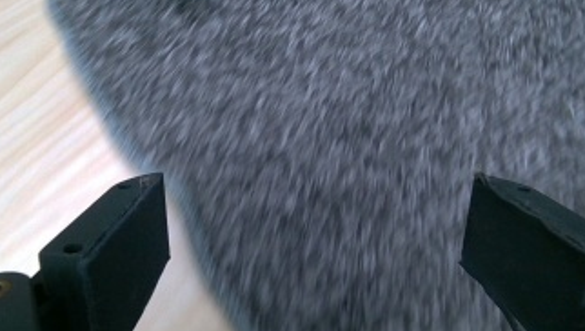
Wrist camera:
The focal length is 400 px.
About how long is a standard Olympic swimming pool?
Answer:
An Olympic swimming pool is 50 metres long.
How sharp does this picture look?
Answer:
Blurry, with visible motion smear
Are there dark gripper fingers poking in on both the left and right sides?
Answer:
Yes, one on each side
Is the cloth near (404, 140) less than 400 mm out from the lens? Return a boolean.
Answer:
true
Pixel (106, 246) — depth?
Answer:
About 68 mm from the camera.
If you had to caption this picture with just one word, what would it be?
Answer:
Carpet
